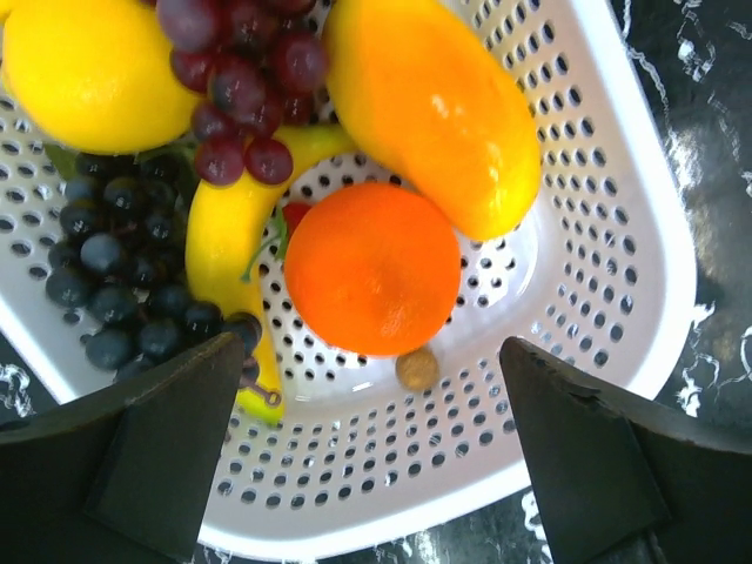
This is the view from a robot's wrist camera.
Question: Seen from the wrist camera, if a straight sideways move brings the gripper against the banana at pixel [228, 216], which side of the banana, right or left, gets touched?
[a] left
[b] right
Answer: b

Question: If you covered the left half of this photo with your hand, would most of the banana still be visible?
[a] yes
[b] no
Answer: b

